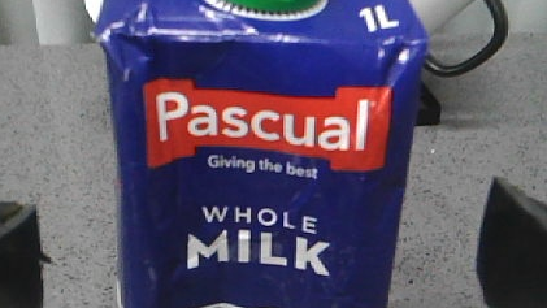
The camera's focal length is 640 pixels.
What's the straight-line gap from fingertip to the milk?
3.7 centimeters

